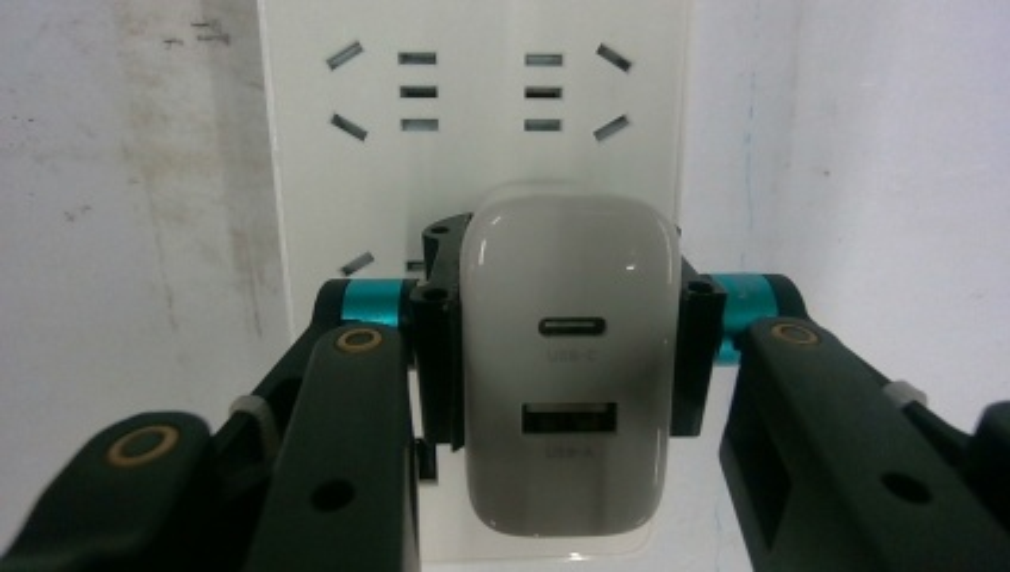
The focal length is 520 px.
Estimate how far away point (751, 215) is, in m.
0.14
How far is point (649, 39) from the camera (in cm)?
10.4
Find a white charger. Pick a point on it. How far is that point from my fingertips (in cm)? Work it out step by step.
Where the fingertips would meet: pixel (545, 315), depth ≈ 11.2 cm
White charger: pixel (570, 263), depth ≈ 8.1 cm
Forward = object depth - fingertip depth = 8.1 - 11.2 = -3.1 cm
Right of the fingertips ≈ 0.1 cm
Down from the fingertips ≈ -1.0 cm
Straight-line distance = √(forward² + right² + down²) = √((-3.1)² + 0.1² + (-1.0)²) = 3.3 cm
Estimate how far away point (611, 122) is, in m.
0.11
